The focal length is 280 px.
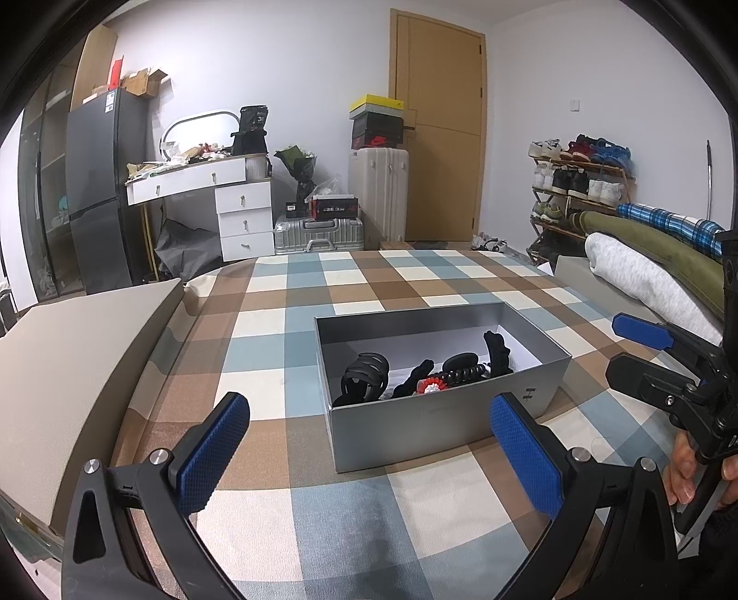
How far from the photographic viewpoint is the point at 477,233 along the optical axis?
7.926ft

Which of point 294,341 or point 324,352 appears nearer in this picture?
point 324,352

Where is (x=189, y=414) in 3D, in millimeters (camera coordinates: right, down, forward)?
(-150, 83, 193)

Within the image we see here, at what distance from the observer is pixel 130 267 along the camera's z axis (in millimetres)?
1369

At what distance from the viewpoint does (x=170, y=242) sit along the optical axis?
1531 millimetres

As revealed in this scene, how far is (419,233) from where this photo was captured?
2301mm

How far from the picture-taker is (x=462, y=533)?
0.12 meters

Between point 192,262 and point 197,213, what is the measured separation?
0.50m

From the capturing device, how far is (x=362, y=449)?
0.510ft

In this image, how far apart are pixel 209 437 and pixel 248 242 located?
5.650ft

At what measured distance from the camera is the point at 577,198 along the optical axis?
1.12 meters

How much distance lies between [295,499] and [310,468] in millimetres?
25

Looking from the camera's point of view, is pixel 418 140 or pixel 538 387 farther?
pixel 418 140

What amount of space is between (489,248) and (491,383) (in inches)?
81.77

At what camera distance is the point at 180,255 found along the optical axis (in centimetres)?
148.8

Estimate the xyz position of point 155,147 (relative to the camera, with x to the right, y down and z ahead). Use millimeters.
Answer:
(-1591, -1249, 1385)

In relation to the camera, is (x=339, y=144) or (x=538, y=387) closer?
(x=538, y=387)

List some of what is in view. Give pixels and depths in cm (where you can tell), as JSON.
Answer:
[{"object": "grey open box", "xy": [443, 420], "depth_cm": 16.1}, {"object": "white dresser", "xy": [231, 208], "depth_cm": 143.8}, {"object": "shoe rack", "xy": [577, 185], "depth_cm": 110.1}, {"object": "fridge", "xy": [102, 189]}, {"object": "flat beige board", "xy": [69, 351]}, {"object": "black coiled hair tie", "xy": [464, 372]}]
